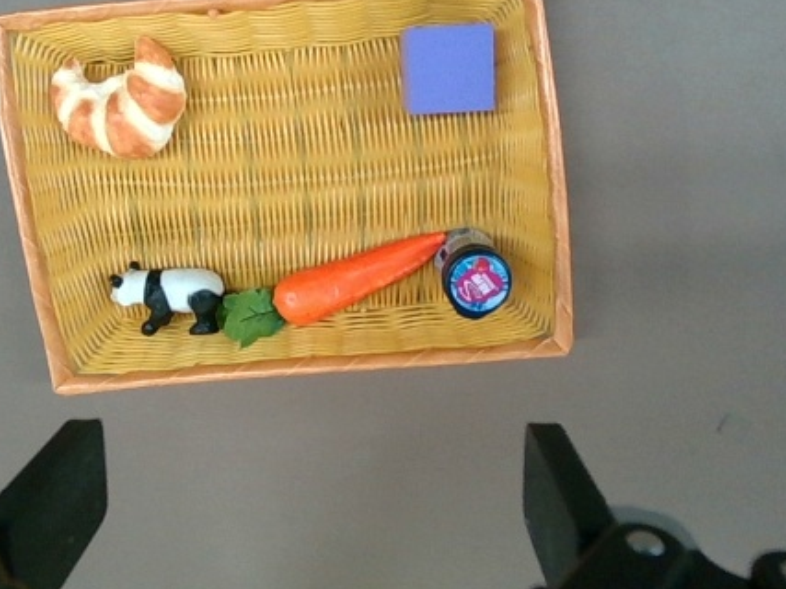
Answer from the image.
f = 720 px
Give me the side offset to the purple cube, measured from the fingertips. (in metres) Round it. Right by 0.07m
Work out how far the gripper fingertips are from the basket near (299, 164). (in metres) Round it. 0.42m
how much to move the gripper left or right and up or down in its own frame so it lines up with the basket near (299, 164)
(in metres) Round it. Left by 0.04m and up by 0.05m
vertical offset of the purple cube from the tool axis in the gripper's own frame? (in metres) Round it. Up by 0.12m
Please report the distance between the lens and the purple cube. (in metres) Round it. 0.50m
